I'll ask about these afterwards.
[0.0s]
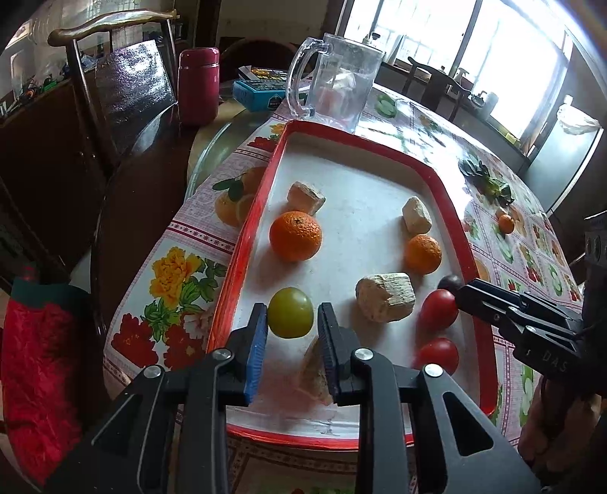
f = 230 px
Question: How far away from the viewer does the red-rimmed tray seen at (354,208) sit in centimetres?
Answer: ~21.8 cm

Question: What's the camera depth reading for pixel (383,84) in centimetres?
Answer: ~115.3 cm

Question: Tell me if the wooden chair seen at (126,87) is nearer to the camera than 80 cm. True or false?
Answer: true

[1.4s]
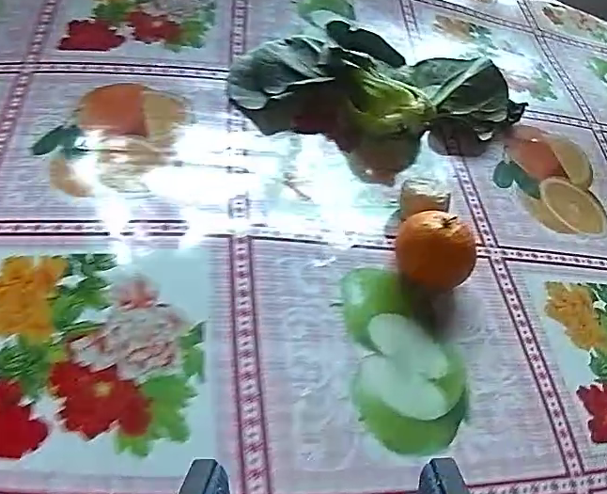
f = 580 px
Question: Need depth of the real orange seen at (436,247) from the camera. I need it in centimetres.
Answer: ~23.5 cm

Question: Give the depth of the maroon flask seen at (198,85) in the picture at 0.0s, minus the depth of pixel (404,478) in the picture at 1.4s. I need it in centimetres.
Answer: 9.3 cm

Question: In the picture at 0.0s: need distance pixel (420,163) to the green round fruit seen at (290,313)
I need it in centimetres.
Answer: ~27.4 cm

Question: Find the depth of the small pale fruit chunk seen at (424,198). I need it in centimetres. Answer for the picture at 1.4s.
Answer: ~26.5 cm

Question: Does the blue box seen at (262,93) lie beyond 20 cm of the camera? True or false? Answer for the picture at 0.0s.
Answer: true

